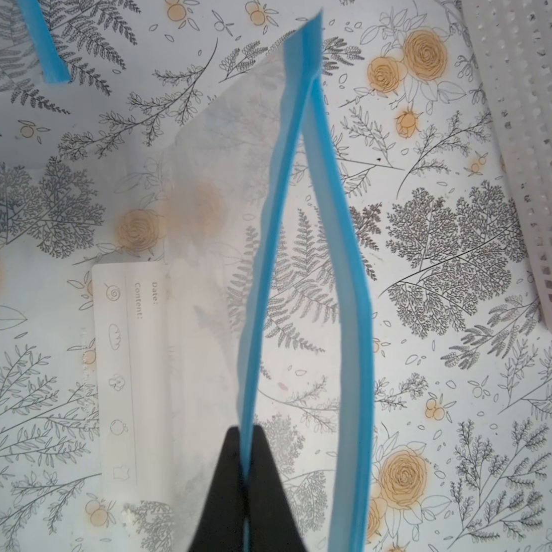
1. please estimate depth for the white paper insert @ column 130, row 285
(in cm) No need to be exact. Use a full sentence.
From the viewpoint of this photo, the white paper insert @ column 130, row 285 is 22cm away.
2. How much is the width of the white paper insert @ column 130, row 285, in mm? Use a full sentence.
The real width of the white paper insert @ column 130, row 285 is roughly 45mm.
